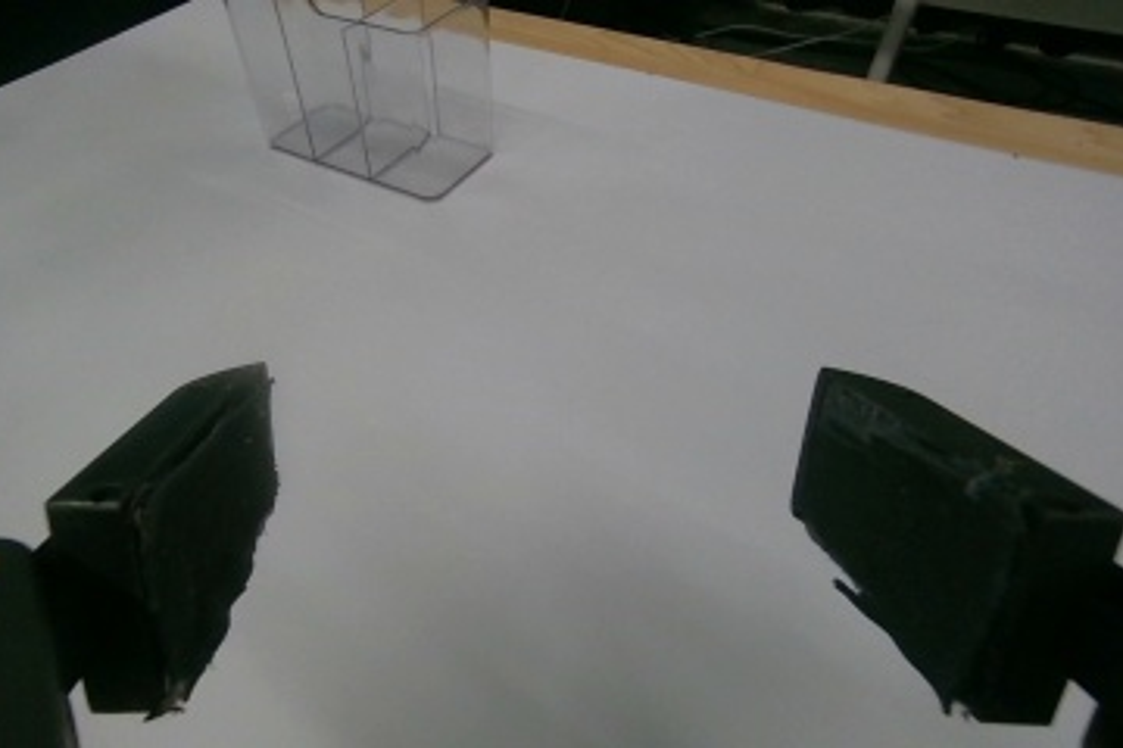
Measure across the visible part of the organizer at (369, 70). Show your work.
True size ≈ 13.0 cm
Edge pixels: (257, 99), (491, 99)
Apparent size = 491 - 257 = 234 px
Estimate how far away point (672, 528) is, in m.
0.220
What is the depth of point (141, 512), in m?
0.063
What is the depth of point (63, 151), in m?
0.413
